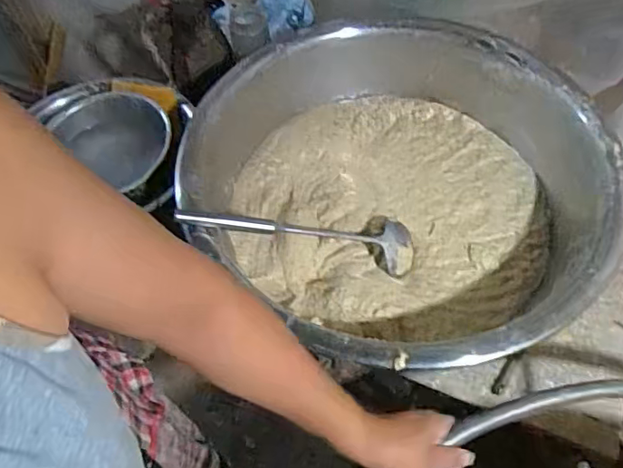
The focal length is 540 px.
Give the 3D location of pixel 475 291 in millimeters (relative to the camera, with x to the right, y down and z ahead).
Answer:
(234, 82, 764)

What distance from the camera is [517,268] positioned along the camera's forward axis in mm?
783

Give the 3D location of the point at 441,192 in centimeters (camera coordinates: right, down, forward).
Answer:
(20.7, -6.6, 85.6)

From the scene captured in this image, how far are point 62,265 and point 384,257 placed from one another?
583mm

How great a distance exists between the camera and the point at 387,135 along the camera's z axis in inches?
36.53

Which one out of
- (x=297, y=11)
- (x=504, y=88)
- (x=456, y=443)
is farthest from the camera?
(x=297, y=11)

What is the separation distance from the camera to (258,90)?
86.4cm

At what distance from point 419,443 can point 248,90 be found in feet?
1.95

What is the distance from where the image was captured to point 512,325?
1.999 feet

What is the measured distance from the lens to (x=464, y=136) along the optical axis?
912 millimetres

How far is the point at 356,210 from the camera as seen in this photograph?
0.86m

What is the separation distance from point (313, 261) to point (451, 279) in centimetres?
20.2

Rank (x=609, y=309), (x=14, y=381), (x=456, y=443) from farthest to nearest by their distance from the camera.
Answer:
(x=609, y=309) > (x=456, y=443) > (x=14, y=381)

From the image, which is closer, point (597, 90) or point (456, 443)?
point (456, 443)

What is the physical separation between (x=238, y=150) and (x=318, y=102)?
0.683 ft

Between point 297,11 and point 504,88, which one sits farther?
point 297,11

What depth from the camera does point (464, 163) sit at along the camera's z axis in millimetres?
871

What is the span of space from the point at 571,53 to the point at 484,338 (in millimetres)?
528

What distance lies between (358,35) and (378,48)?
41 mm

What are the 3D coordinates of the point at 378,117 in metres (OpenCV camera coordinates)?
(0.118, -0.207, 0.954)

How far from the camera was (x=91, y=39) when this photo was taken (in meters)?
1.42

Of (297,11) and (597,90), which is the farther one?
(297,11)

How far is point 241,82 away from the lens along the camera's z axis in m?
0.86
